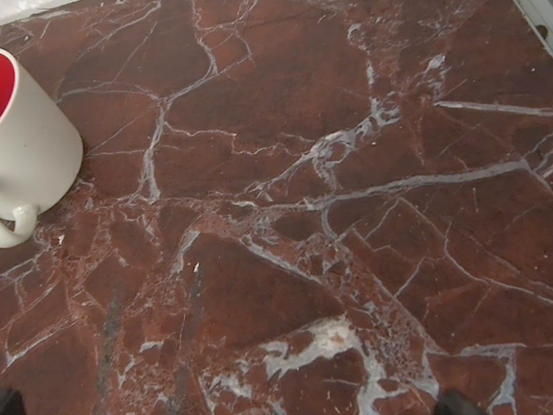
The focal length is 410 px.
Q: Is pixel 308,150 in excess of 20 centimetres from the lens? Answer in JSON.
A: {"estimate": true}
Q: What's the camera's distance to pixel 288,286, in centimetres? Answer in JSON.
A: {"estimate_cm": 24.3}
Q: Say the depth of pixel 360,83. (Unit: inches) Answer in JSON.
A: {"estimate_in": 11.5}
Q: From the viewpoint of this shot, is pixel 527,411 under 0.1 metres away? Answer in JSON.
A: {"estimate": false}
